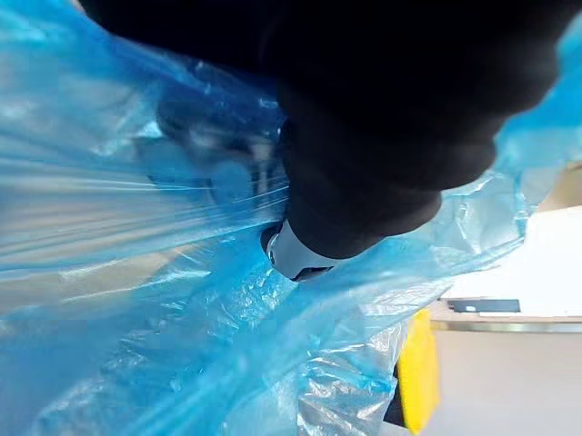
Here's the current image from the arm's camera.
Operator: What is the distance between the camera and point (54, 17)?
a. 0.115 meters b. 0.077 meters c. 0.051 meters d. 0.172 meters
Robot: b
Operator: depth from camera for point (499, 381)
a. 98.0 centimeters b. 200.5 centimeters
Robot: a
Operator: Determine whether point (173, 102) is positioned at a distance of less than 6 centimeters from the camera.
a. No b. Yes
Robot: a
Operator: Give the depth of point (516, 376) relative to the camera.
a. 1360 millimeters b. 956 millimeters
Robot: b
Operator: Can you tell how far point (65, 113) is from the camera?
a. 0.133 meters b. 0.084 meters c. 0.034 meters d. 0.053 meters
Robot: b
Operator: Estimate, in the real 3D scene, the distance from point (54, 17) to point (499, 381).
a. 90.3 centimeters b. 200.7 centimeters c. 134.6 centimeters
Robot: c
